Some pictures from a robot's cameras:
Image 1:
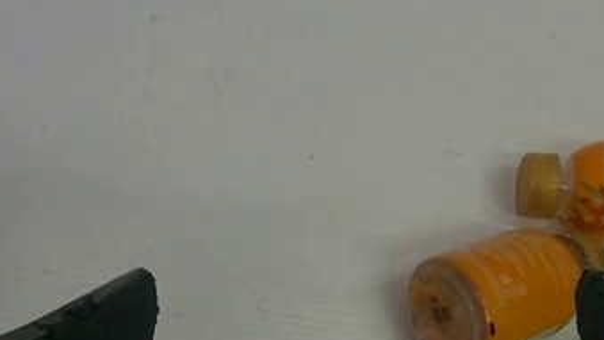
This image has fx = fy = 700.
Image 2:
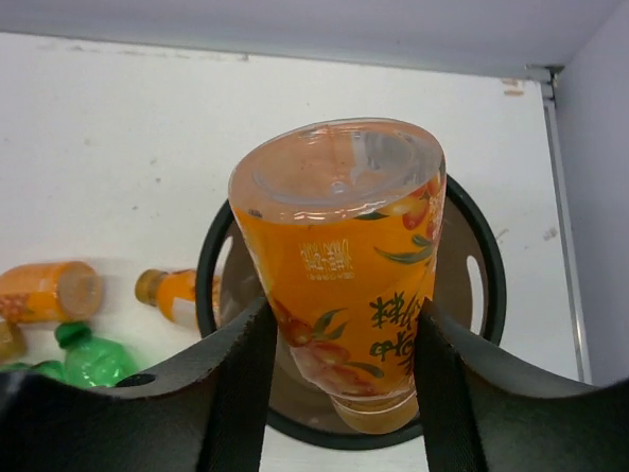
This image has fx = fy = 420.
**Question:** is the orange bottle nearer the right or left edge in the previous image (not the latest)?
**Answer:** right

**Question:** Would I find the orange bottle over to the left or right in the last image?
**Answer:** left

